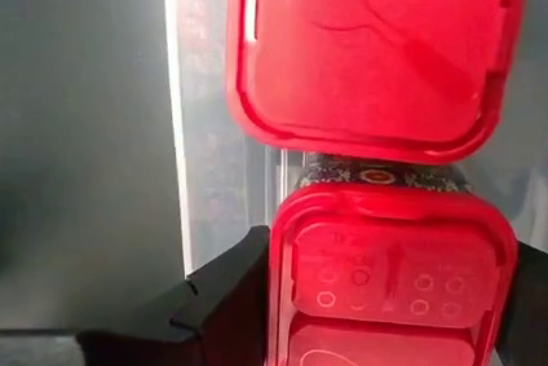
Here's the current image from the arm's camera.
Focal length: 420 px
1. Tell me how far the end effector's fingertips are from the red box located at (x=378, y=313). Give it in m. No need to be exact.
0.03 m
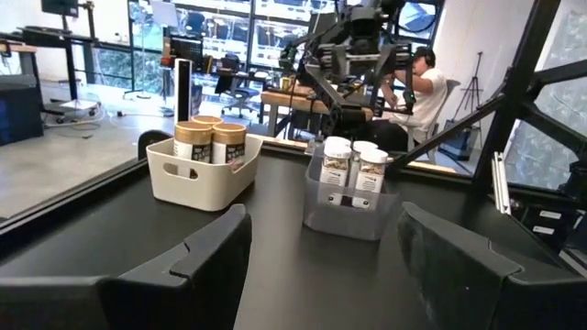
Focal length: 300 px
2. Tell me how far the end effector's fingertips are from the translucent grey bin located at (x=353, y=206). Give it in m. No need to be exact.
0.33 m
